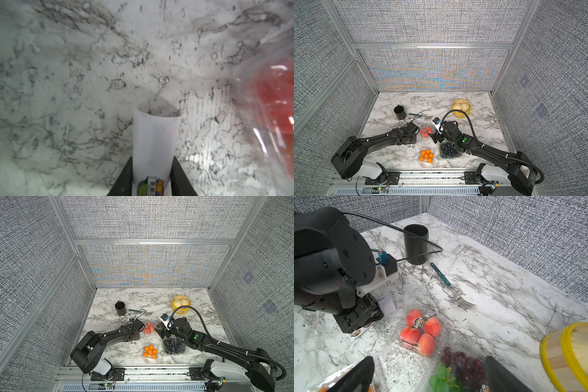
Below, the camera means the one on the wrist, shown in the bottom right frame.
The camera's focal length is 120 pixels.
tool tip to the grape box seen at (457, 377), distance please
Roughly 125 mm

